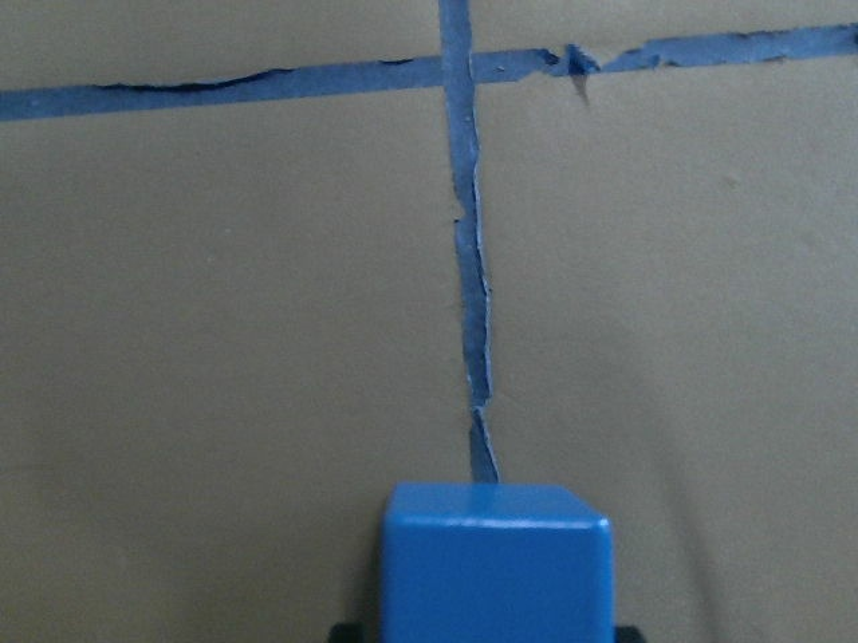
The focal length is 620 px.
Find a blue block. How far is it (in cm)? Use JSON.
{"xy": [489, 563], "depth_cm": 14.0}
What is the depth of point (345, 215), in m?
0.192
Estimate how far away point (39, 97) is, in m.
0.199
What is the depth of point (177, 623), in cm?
18.3
